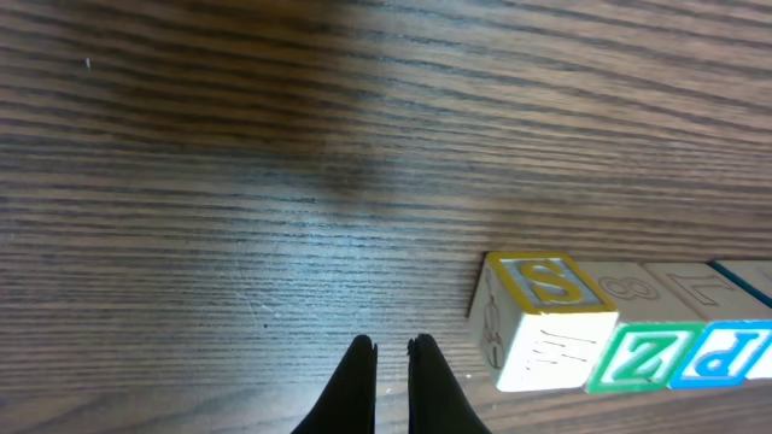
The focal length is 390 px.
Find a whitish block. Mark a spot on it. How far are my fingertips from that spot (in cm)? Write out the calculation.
Where the fingertips would meet: at (383, 356), depth ≈ 9.5 cm
Whitish block: at (543, 314), depth ≈ 10.3 cm
Ahead = object depth − fingertip depth = 10.3 − 9.5 = 0.8 cm
Right of the fingertips ≈ 4.2 cm
Down from the fingertips ≈ -0.9 cm
Distance = √(ahead² + right² + down²) = √(0.8² + 4.2² + (-0.9)²) = 4.4 cm
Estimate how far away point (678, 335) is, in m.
0.115
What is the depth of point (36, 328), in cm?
11.6
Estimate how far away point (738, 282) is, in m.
0.135
